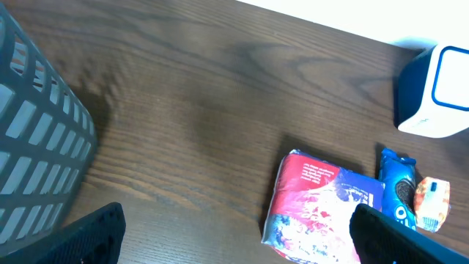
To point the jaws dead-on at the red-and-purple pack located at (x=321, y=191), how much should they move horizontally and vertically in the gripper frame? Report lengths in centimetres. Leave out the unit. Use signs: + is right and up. [10.0, -11.3]
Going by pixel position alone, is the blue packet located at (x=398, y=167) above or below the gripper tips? above
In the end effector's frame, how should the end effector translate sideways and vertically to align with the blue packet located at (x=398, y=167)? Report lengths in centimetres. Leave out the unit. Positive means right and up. [23.6, -12.5]
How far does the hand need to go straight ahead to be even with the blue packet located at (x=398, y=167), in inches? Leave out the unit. 8.6
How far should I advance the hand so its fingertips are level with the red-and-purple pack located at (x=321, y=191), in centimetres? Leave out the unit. 15.2
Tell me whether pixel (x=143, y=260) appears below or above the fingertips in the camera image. below
